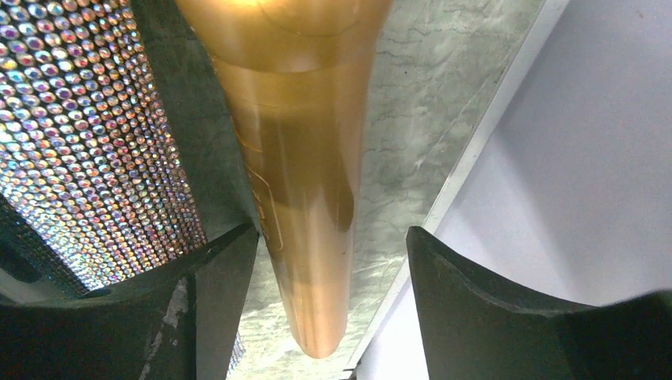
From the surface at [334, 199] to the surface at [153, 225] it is 6 centimetres.
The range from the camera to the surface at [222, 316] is 11 centimetres.
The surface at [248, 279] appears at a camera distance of 14 centimetres.
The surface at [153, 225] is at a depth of 10 centimetres.
